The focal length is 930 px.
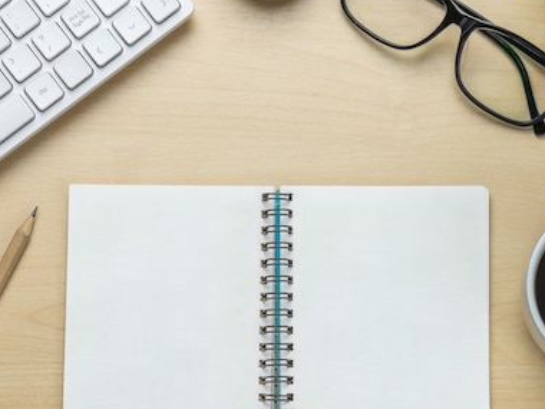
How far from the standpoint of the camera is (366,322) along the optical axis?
686mm

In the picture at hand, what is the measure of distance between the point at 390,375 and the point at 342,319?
55mm

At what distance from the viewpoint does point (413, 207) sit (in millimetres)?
689

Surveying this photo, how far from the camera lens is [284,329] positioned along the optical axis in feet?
2.25

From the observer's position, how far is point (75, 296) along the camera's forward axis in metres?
0.69

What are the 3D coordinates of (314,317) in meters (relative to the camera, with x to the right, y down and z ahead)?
(0.03, 0.08, 0.69)

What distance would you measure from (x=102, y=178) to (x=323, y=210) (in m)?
0.17

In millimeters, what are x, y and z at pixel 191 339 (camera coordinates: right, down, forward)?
(-60, 100, 690)

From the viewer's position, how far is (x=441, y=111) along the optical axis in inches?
27.5

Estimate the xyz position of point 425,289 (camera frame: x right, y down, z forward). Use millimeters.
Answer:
(114, 63, 687)

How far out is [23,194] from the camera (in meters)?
0.70

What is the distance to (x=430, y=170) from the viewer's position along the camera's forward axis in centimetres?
69

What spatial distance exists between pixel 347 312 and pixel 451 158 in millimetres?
139

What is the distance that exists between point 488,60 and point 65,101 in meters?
0.32

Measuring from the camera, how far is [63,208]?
0.70 m

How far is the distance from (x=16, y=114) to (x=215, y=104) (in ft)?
0.48

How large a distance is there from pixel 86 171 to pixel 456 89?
0.29 meters

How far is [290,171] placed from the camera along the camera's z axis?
2.29ft
